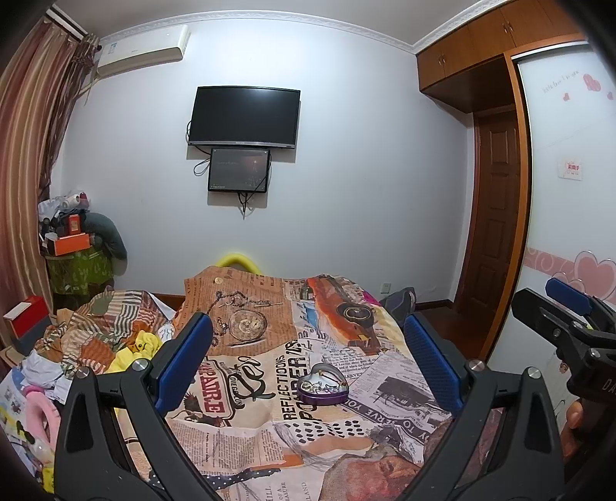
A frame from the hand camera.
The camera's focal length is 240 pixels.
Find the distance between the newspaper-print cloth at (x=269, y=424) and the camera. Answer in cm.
Approx. 30.7 centimeters
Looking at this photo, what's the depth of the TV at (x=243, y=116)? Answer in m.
Approx. 1.337 meters
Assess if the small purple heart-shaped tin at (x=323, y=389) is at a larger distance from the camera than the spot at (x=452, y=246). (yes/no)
No
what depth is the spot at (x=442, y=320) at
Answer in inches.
Approx. 74.2 inches
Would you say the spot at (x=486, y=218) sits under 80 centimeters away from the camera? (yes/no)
No
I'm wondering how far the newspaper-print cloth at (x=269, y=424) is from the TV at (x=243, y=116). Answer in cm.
Approx. 158.7 centimeters
